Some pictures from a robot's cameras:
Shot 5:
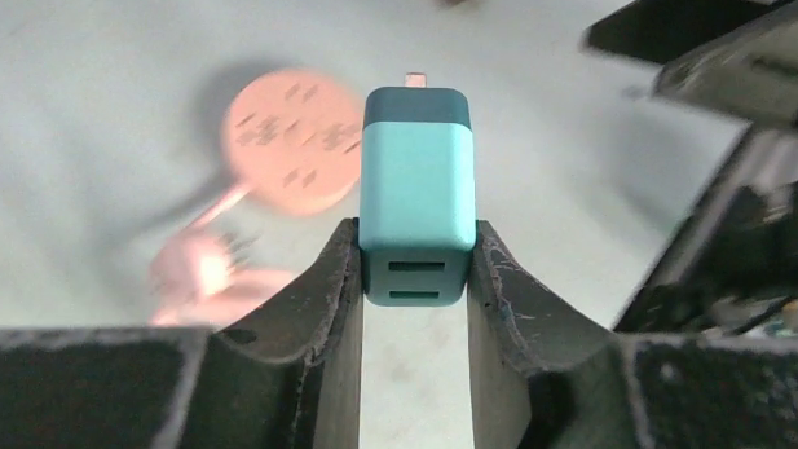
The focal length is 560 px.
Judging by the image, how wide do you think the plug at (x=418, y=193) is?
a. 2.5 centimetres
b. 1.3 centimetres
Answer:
a
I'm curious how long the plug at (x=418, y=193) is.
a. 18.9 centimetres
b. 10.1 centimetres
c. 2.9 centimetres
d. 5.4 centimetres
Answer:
d
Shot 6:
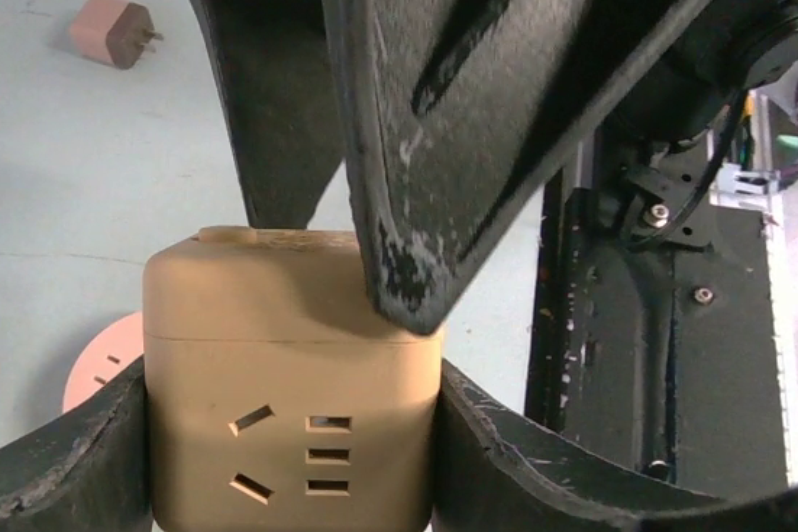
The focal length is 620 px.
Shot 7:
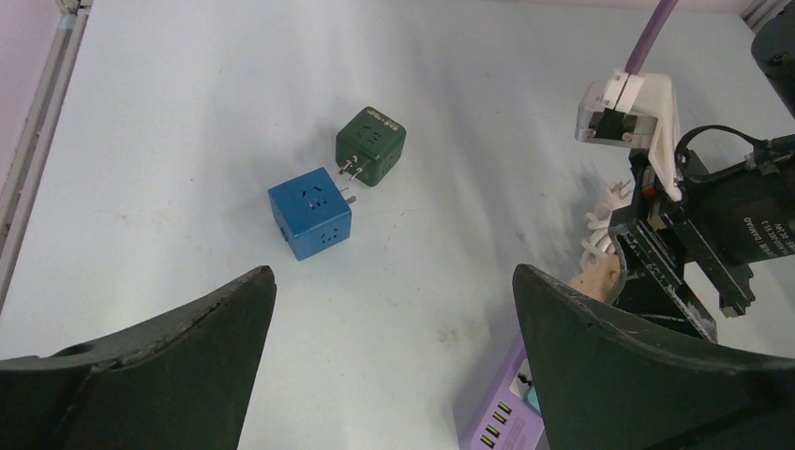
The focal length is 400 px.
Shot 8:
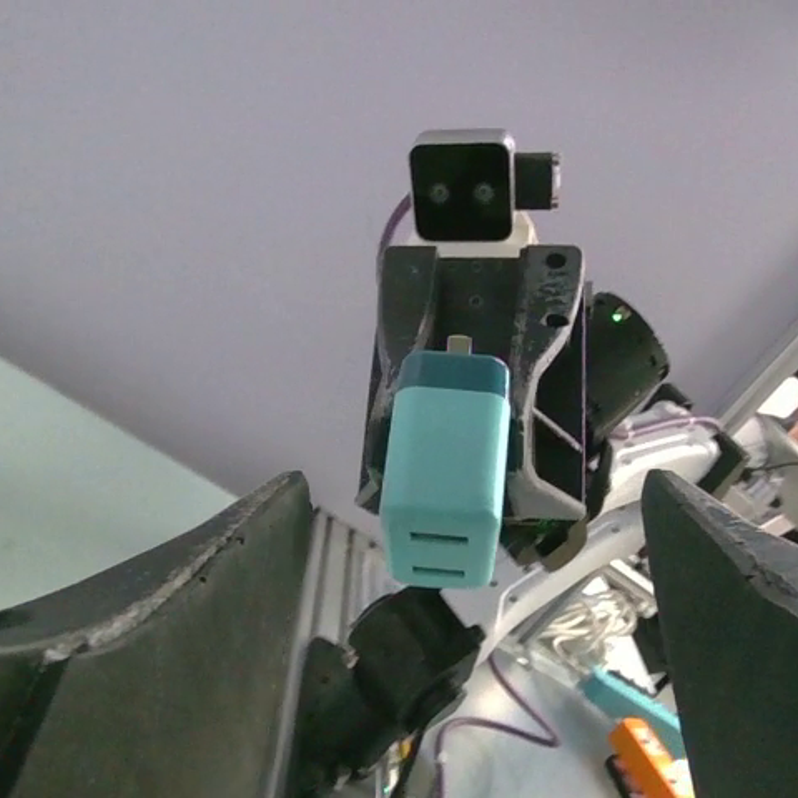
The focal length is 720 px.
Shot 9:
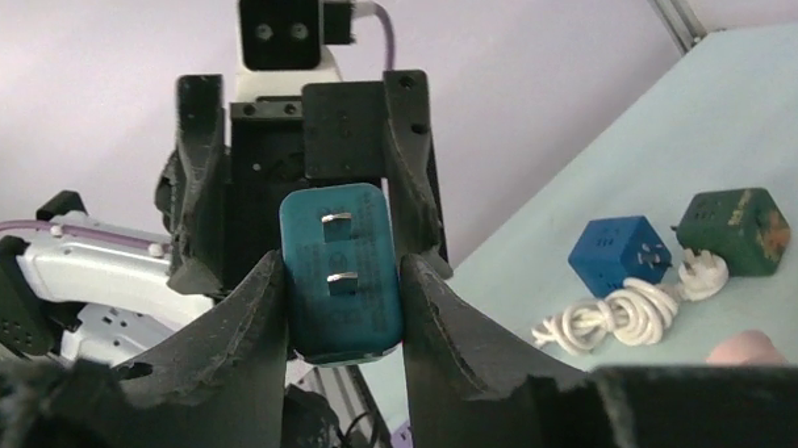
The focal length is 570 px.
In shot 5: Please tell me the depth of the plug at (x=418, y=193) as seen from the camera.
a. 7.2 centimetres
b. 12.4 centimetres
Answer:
b
